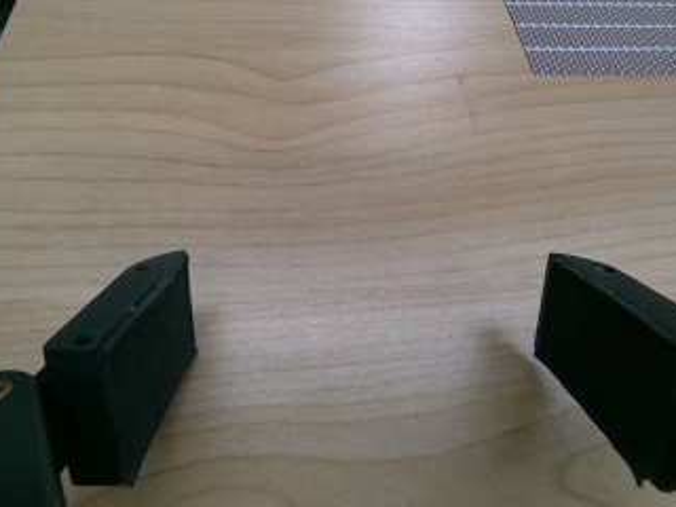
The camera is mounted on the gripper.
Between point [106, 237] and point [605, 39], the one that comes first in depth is point [106, 237].
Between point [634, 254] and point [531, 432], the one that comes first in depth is point [531, 432].
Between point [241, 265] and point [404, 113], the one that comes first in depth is point [241, 265].
